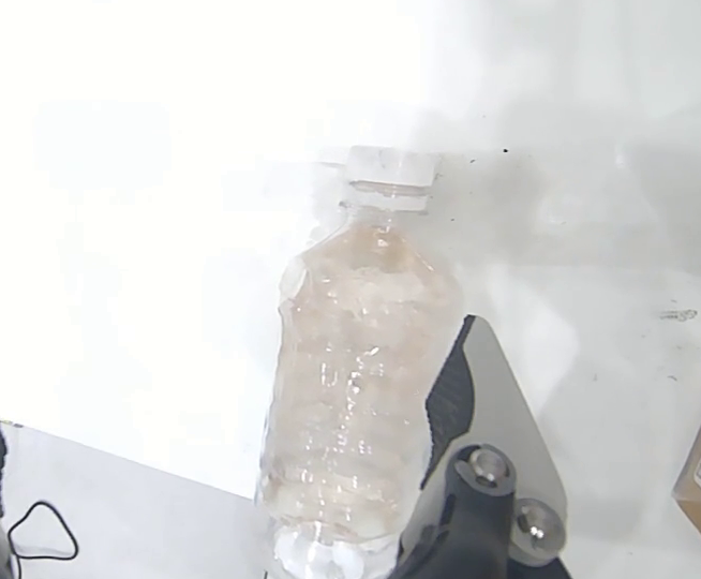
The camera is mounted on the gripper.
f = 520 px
1. Say the depth of the spot at pixel (513, 151). Reply in plain English.
Somewhere near 222 millimeters.
2. The spot at pixel (139, 550) — depth? Reply in plain English.
Approximately 1039 millimeters.
3. Now determine: the spot at pixel (118, 357) or the spot at pixel (378, 430), which is farther from the camera? Reply in plain English.
The spot at pixel (118, 357), by depth.
